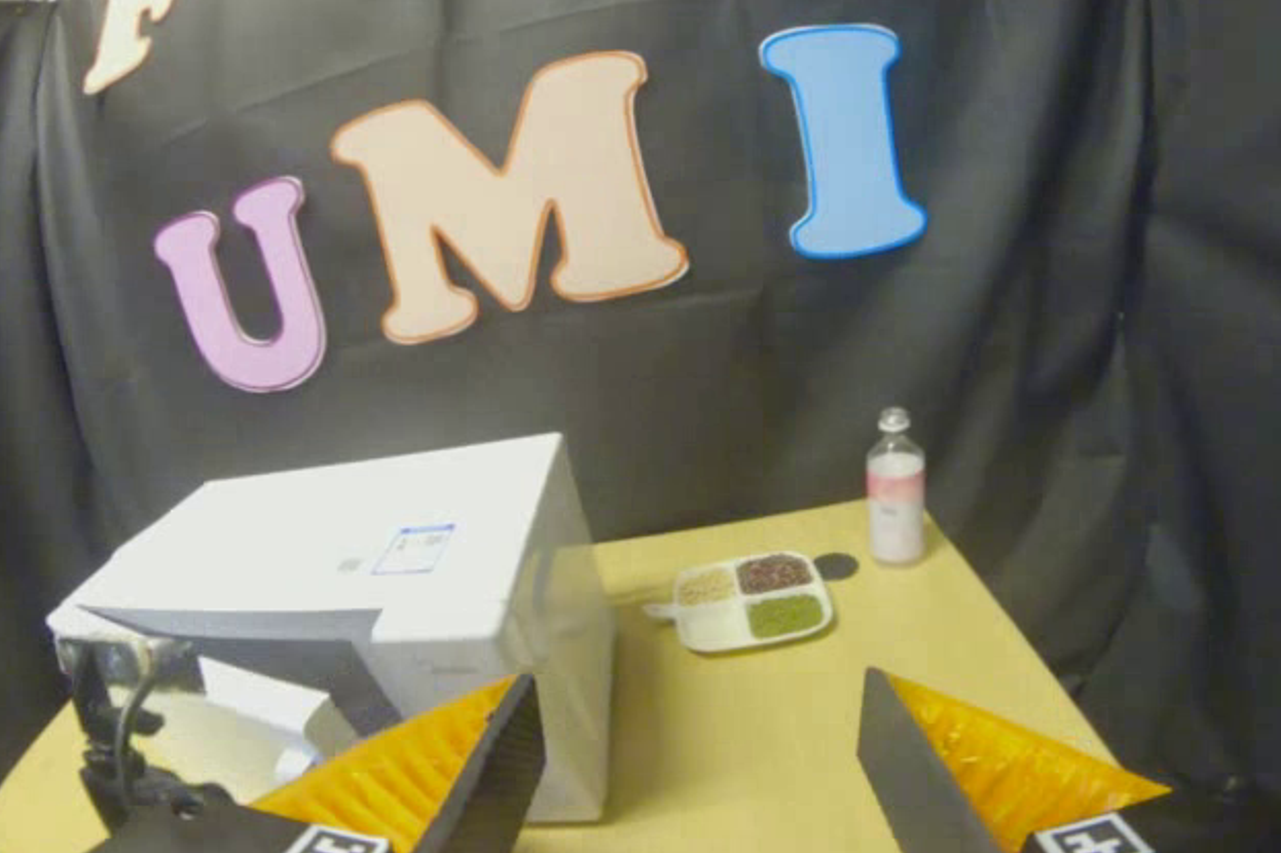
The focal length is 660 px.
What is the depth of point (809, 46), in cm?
58.6
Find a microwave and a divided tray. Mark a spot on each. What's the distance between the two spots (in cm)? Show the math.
Microwave: at (369, 580), depth ~ 36.4 cm
Divided tray: at (753, 599), depth ~ 64.7 cm
Gap in the image plane ~ 28.2 cm
Depth gap = 64.7 - 36.4 = 28.3 cm
Distance = sqrt(gap in the image plane**2 + depth gap**2) = sqrt(28.2**2 + 28.3**2) = 40.0 cm
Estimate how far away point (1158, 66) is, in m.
0.538
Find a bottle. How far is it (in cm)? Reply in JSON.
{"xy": [897, 484], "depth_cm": 62.5}
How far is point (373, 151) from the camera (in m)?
0.616
